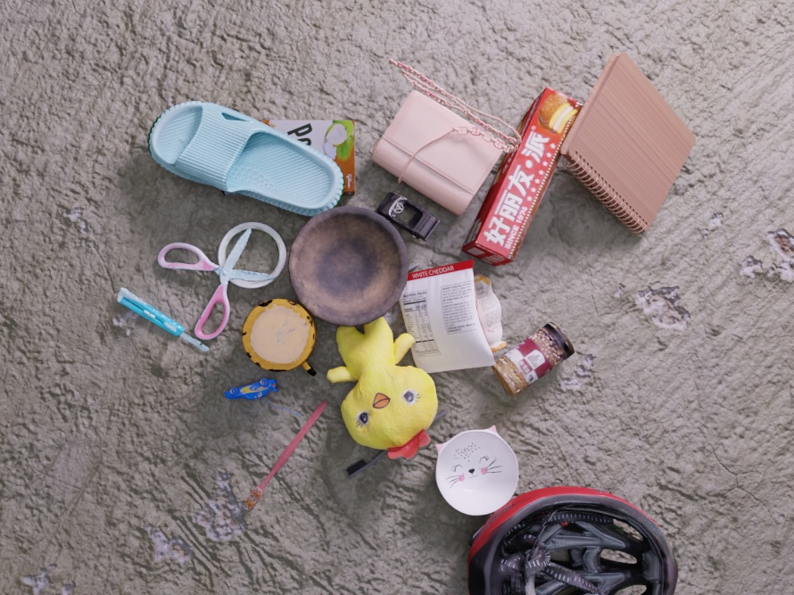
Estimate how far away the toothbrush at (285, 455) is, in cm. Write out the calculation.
Edges: (323, 401), (245, 509)
True size across the line of sight ≈ 18.7 cm
Size in pixels = √((323 - 245)² + (509 - 401)²) = 133 px
Focal length ≈ 820 px
Distance = focal length × true size / size in pixels = 820 × 18.7 / 133 = 115.3 cm
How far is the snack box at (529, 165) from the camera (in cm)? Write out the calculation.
Edges: (562, 93), (482, 261)
True size across the line of sight ≈ 25.6 cm
Size in pixels = √((562 - 482)² + (261 - 93)²) = 186 px
Distance = focal length × true size / size in pixels = 820 × 25.6 / 186 = 112.9 cm
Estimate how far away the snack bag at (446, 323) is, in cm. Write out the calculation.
Edges: (432, 267), (455, 370)
True size across the line of sight ≈ 14.4 cm
Size in pixels = √((455 - 432)² + (370 - 267)²) = 106 px
Distance = focal length × true size / size in pixels = 820 × 14.4 / 106 = 111.4 cm
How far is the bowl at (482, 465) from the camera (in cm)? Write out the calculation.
Edges: (478, 429), (478, 516)
True size across the line of sight ≈ 12.1 cm
Size in pixels = 516 - 429 = 87 px
Distance = focal length × true size / size in pixels = 820 × 12.1 / 87 = 114.0 cm
